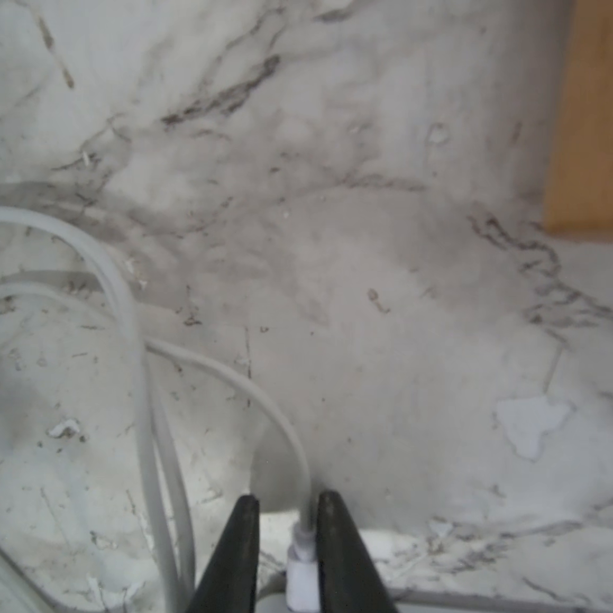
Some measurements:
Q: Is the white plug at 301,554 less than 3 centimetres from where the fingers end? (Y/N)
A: Y
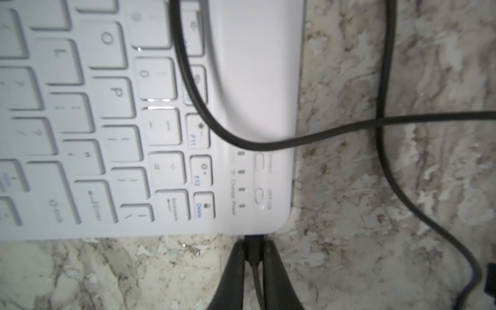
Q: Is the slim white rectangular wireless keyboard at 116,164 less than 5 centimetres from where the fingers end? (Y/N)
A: N
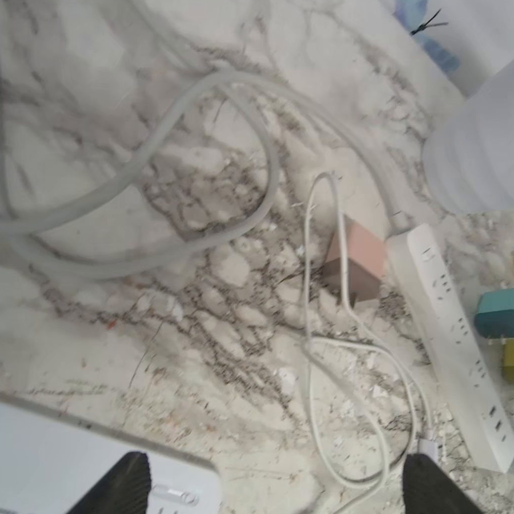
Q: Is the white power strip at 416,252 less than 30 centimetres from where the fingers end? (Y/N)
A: Y
